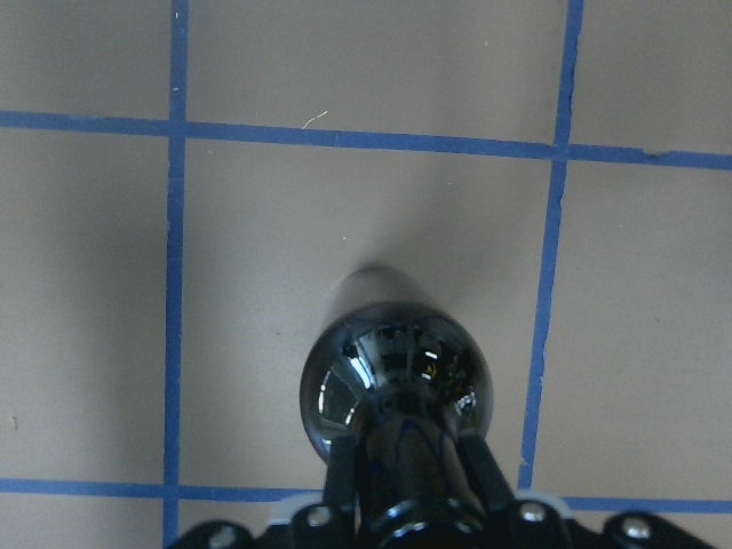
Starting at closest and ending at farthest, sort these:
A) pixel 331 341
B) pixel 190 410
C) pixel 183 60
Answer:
pixel 331 341, pixel 183 60, pixel 190 410

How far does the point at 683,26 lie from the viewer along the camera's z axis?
13.08 inches

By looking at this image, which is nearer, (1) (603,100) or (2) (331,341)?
(2) (331,341)

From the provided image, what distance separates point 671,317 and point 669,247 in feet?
0.156

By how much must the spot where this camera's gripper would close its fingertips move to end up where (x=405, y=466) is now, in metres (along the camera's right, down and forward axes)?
(-0.003, -0.010, -0.025)

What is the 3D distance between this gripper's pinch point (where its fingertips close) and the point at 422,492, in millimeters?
38

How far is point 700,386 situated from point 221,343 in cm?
32.8

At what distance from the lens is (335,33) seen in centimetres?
32.4

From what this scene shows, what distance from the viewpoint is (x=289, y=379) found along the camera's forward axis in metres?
0.351

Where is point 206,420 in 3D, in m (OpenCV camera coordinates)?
(-0.111, 0.100, 0.352)

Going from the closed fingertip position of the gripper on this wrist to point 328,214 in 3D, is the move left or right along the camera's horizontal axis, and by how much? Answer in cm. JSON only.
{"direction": "left", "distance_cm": 3.9}

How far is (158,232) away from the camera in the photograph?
0.335 m

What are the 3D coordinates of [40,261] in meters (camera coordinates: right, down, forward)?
(-0.211, -0.006, 0.334)

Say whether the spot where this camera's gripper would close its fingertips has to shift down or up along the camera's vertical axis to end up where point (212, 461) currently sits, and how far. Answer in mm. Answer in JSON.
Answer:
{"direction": "down", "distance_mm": 68}

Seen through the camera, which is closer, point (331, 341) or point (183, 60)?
point (331, 341)

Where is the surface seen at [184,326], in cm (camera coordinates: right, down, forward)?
(-12.2, 3.6, 34.4)

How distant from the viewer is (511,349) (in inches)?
13.96

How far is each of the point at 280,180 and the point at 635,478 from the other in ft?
1.046

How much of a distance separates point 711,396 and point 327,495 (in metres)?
0.346

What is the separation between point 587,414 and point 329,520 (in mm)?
300

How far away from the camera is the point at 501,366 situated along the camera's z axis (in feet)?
1.168

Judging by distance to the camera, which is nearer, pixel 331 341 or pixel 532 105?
pixel 331 341

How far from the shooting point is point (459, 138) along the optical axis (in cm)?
33.6

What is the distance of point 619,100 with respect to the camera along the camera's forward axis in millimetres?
337

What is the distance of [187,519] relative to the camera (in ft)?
1.182

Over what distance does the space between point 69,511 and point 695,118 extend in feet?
1.612

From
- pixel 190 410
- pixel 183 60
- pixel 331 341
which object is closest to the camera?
pixel 331 341
